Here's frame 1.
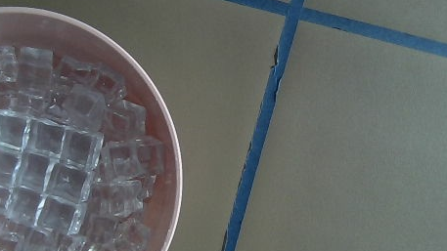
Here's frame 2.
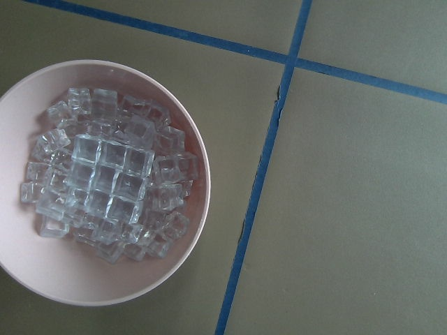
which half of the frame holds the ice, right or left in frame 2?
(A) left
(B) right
(A)
